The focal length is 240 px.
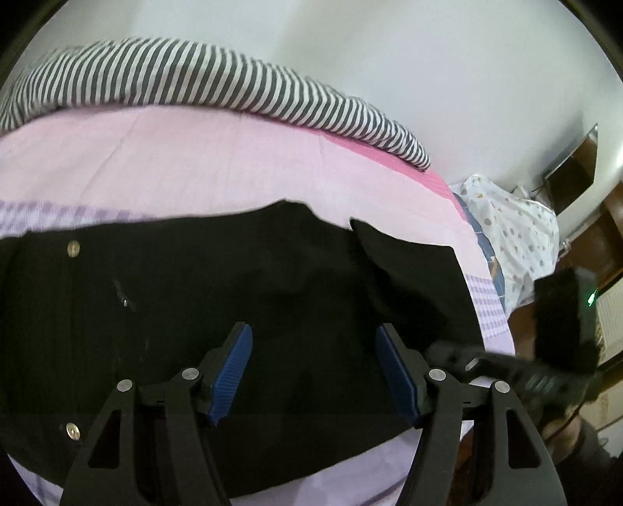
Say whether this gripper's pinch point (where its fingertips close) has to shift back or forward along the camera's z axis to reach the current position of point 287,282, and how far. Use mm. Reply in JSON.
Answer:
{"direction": "forward", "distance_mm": 66}

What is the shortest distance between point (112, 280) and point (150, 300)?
0.03 m

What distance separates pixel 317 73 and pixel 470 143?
0.60 metres

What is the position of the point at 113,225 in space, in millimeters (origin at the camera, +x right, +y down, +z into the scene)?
(-151, -30, 134)

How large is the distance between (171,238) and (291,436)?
0.547 ft

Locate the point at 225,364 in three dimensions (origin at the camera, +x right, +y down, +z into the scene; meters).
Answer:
(-0.033, 0.038, 0.081)

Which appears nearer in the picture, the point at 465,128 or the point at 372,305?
the point at 372,305

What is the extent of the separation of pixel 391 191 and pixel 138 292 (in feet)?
1.33

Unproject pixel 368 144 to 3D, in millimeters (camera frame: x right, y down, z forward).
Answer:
(125, -267, 478)

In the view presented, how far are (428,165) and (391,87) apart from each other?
0.759ft

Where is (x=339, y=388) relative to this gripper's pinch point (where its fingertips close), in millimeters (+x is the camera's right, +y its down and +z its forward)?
(22, 63, 39)

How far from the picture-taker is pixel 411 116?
0.54 meters

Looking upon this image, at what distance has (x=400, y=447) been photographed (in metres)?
0.16

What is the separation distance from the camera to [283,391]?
149 millimetres

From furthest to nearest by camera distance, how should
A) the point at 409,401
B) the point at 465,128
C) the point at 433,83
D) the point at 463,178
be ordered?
the point at 463,178 → the point at 465,128 → the point at 433,83 → the point at 409,401

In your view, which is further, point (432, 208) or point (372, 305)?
point (432, 208)

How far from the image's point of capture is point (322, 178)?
12.45 inches

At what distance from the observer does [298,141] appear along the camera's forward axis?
1.128ft

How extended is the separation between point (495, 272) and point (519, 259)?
252mm

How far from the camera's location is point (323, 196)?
294mm

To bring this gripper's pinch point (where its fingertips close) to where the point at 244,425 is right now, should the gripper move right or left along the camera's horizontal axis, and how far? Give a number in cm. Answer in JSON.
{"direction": "left", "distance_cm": 4.3}

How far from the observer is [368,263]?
0.821ft

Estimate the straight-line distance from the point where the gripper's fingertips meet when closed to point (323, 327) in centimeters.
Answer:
6.4

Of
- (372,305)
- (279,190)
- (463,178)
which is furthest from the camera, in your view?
(463,178)

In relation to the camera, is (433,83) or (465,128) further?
(465,128)

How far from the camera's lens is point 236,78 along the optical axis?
0.839 ft

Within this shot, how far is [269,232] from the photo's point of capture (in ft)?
0.66
